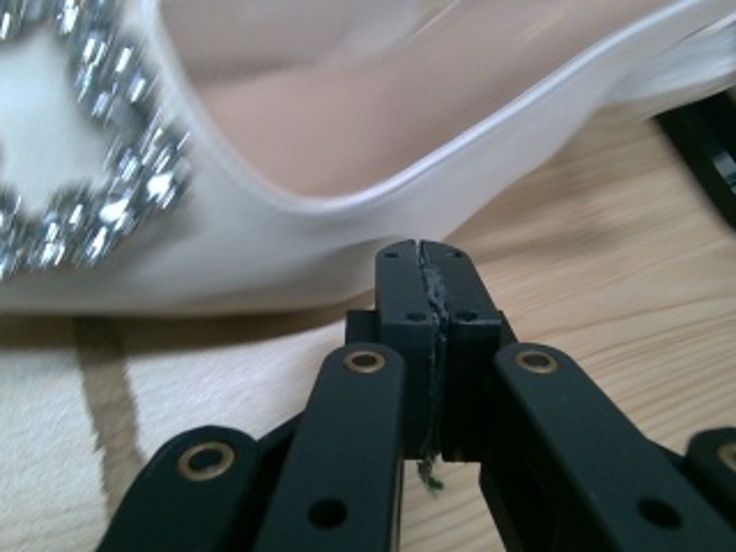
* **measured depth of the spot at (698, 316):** 17 cm
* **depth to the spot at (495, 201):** 16 cm
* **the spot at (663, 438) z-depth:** 14 cm
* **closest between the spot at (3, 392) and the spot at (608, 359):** The spot at (3, 392)
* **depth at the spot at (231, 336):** 12 cm
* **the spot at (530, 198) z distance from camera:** 17 cm
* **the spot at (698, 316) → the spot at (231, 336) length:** 15 cm
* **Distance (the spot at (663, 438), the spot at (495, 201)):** 9 cm
